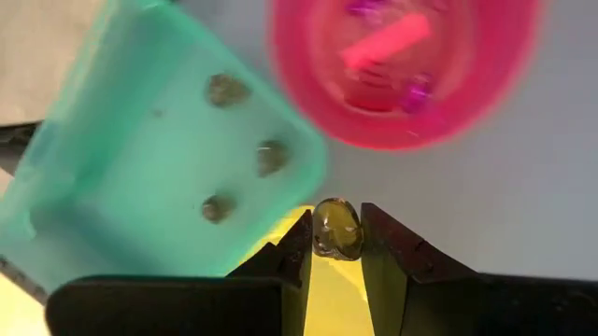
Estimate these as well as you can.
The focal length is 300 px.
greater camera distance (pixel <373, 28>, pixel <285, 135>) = Pixel <285, 135>
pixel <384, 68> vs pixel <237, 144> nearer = Pixel <384, 68>
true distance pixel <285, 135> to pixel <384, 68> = 0.075 meters
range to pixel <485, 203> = 0.192 meters
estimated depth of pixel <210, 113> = 0.210 meters
